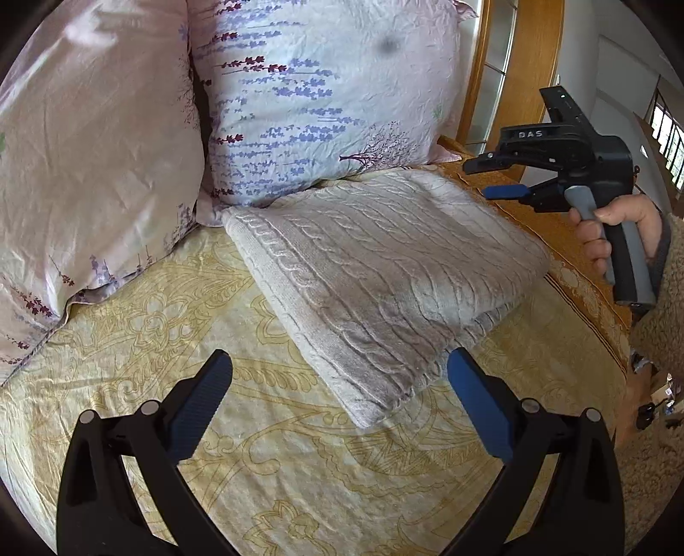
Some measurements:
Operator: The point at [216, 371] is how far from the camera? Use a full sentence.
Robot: Relative to the camera, the point at [216, 371] sits at a depth of 9.0 cm.
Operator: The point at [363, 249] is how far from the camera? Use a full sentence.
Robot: Relative to the camera, the point at [363, 249] sits at a depth of 19.3 cm.
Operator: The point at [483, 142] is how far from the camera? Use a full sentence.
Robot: Relative to the camera, the point at [483, 142] sits at a depth of 130.5 cm.
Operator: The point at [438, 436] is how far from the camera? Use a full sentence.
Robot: Relative to the camera, the point at [438, 436] sits at a depth of 15.1 cm.
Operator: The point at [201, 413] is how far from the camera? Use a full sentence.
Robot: Relative to the camera, the point at [201, 413] sits at a depth of 7.4 cm.
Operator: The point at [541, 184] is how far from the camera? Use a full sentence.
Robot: Relative to the camera, the point at [541, 184] sits at a depth of 20.9 cm.
